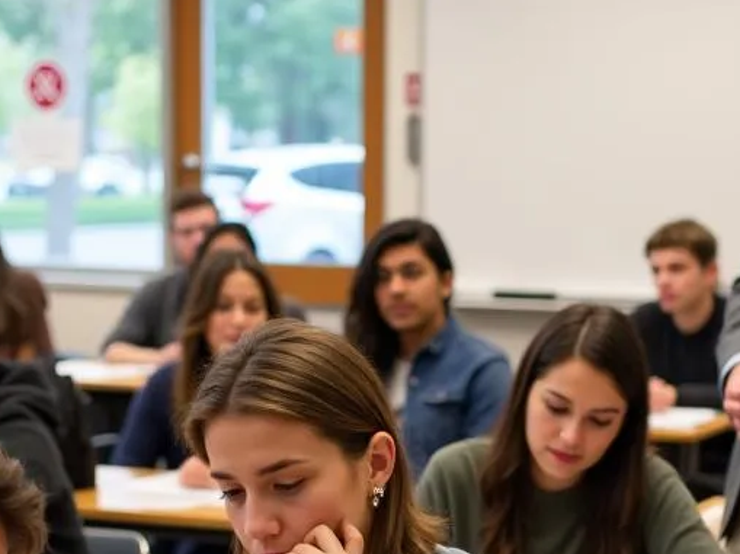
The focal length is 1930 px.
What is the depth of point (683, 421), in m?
6.05
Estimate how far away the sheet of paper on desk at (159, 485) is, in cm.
466.4
